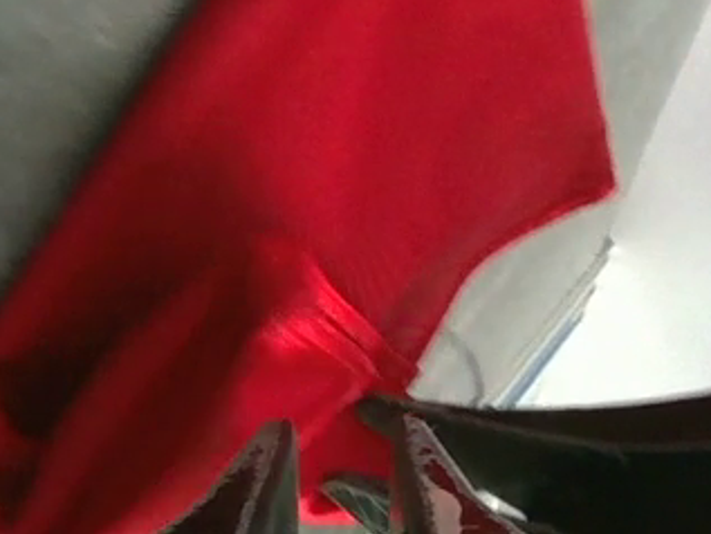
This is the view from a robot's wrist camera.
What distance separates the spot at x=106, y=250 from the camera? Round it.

15 cm

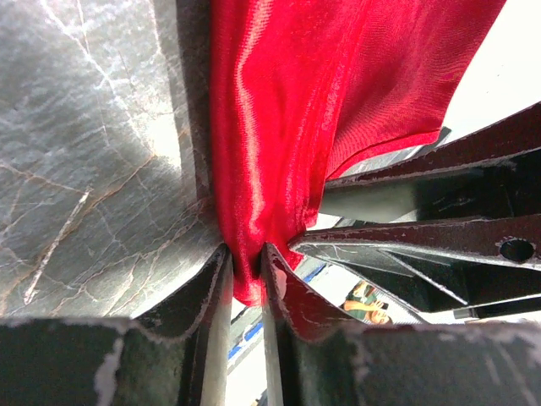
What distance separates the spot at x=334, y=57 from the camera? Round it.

12 cm

